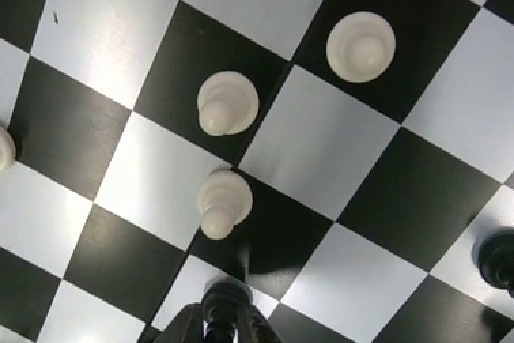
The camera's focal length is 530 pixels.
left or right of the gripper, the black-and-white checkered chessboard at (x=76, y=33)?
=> left
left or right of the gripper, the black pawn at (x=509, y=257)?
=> right
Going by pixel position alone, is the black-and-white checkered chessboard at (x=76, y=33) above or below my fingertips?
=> above
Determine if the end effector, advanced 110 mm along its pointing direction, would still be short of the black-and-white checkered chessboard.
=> no
